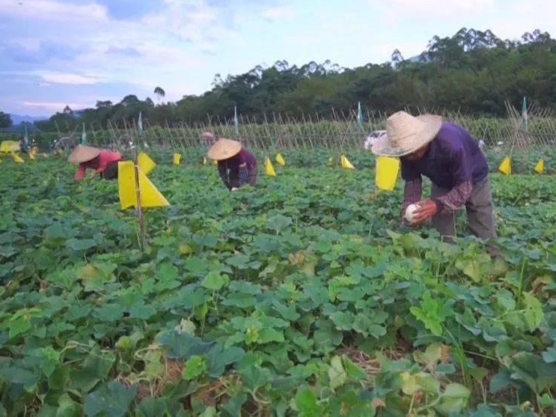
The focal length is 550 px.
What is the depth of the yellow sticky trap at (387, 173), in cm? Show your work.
Edges: (387, 156), (387, 190)
Physical span: about 27.1 cm
Span in the image = 190 - 156 = 34 px
Distance = focal length * physical span / span in the image = 550 * 27.1 / 34 = 438.4 cm
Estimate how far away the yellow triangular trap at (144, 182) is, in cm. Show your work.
Edges: (119, 202), (169, 202)
Physical span: about 28.4 cm
Span in the image = 169 - 119 = 50 px
Distance = focal length * physical span / span in the image = 550 * 28.4 / 50 = 312.4 cm
